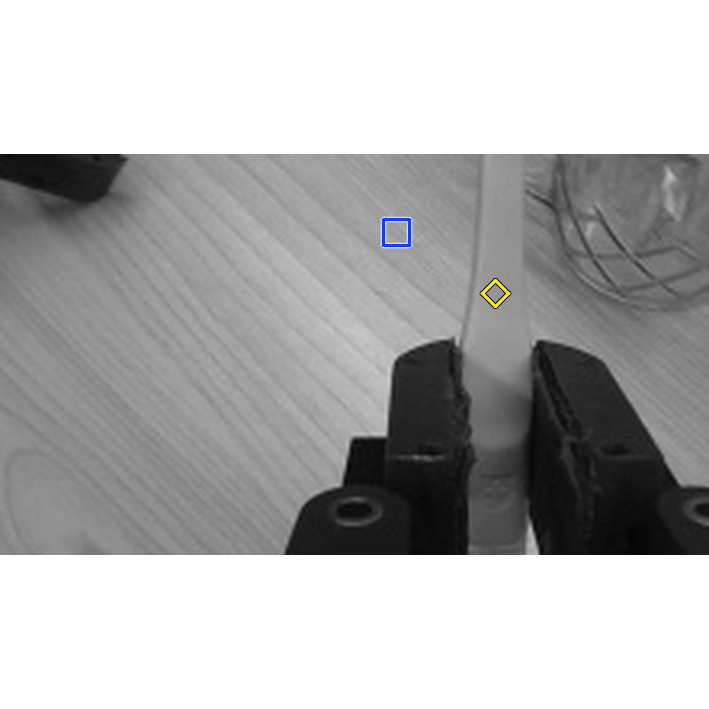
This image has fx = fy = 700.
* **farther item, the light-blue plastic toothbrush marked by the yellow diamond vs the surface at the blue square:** surface at the blue square
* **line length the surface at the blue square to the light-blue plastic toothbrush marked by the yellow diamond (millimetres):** 150
